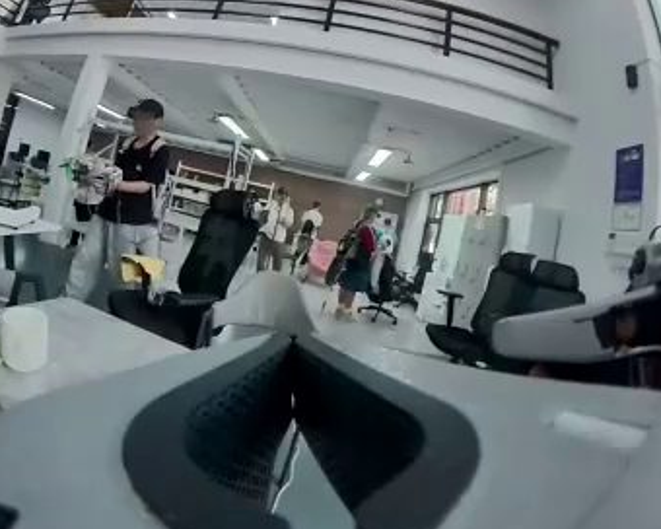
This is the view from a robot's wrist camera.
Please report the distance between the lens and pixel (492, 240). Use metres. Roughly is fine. 3.2
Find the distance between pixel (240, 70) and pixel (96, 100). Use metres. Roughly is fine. 1.9
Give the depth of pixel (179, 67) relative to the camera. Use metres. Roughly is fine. 2.4
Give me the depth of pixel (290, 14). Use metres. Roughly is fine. 2.4
